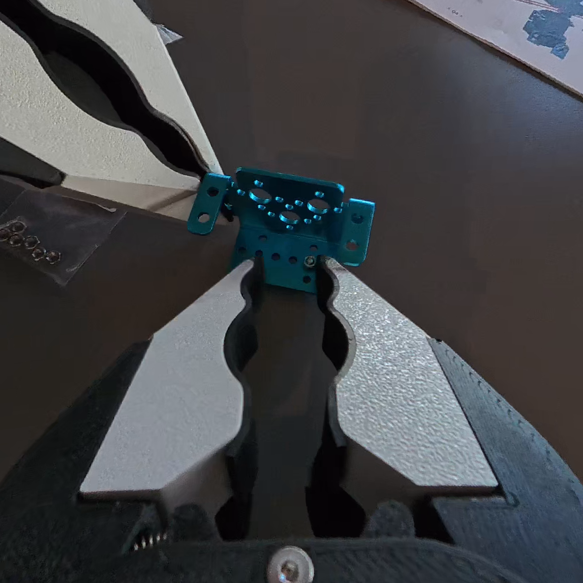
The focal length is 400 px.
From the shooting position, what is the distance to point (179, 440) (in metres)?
0.071

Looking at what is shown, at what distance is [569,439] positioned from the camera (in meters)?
0.150

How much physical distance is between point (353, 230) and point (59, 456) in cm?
9.6

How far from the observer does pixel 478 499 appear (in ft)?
0.202

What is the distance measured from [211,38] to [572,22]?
206 mm

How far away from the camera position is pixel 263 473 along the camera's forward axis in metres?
0.137

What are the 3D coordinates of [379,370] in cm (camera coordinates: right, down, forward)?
(1.9, 1.7, 8.6)

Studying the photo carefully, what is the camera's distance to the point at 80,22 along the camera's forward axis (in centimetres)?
10.6

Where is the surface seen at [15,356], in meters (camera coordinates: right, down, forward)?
(-0.099, 0.023, 0.143)

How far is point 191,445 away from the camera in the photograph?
2.76 inches

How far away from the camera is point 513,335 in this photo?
0.532ft

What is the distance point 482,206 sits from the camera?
182mm

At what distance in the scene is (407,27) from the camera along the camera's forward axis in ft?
0.712

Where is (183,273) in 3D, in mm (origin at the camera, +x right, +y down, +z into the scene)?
(-43, -7, 159)
